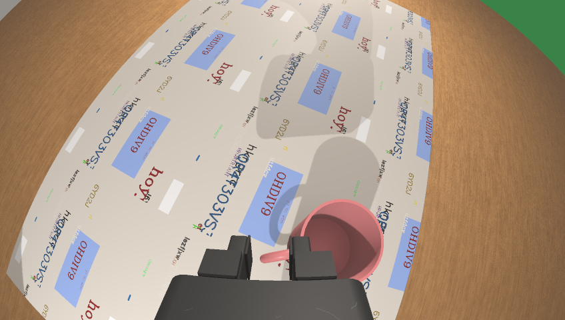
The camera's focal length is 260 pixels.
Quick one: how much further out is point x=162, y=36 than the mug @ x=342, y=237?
Around 4.7 inches.
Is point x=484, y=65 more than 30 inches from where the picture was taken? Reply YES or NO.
YES.
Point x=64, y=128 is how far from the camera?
Around 43.7 inches.
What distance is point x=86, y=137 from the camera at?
Around 13.2 inches.
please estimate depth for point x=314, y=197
Around 13.4 inches.
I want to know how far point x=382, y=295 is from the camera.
Around 11.6 inches.
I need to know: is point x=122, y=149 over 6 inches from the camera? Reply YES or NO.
YES.
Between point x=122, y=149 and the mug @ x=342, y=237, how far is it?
Around 13.5 inches.
